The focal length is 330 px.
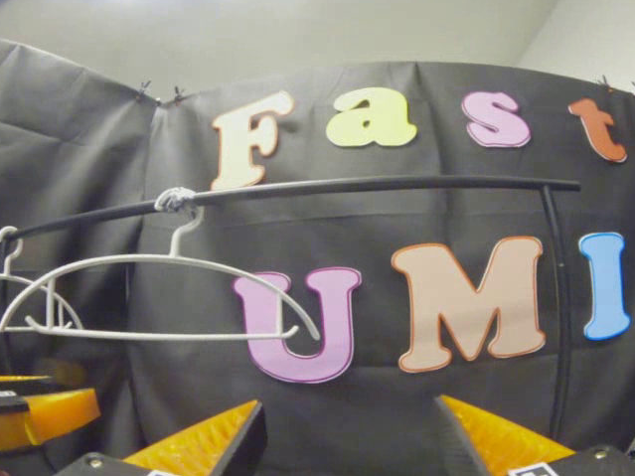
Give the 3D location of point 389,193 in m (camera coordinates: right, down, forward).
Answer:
(0.155, -0.114, 0.683)

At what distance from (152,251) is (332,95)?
0.68 m

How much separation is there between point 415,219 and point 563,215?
0.38 m

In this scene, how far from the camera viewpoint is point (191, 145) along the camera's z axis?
0.86 m

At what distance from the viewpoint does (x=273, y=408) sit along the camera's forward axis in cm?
60.2

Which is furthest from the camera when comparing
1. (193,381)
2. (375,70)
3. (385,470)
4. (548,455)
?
(375,70)

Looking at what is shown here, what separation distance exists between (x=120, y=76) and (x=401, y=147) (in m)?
0.93

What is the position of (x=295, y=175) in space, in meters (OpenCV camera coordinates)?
(-0.054, -0.171, 0.750)

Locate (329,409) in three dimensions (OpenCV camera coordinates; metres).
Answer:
(0.019, 0.408, 0.580)

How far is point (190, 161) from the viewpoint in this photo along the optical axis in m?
0.83

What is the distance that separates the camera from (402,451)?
20.45 inches

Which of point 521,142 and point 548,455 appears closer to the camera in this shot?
point 548,455

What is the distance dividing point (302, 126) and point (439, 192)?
0.40 metres

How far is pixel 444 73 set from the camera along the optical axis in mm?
812

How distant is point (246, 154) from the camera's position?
79.6 cm

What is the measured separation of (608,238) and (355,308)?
658mm

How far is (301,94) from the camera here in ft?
2.80

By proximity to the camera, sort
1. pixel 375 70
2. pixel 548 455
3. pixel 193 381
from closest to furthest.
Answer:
pixel 548 455
pixel 193 381
pixel 375 70

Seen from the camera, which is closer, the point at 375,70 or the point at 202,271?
the point at 202,271

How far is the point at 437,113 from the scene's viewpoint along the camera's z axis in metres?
0.75

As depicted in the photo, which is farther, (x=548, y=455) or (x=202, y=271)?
(x=202, y=271)

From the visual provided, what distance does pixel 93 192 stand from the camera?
62.9cm

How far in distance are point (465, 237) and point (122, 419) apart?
1.05m
